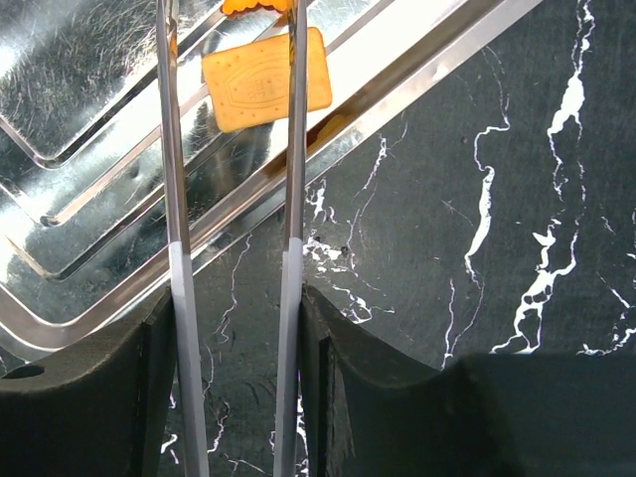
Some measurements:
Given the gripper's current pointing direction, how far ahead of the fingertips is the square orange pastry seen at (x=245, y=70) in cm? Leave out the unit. 10.3
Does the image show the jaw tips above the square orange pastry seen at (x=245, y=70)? no
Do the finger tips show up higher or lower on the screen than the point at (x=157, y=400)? higher
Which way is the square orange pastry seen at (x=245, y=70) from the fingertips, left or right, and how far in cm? right 0.3
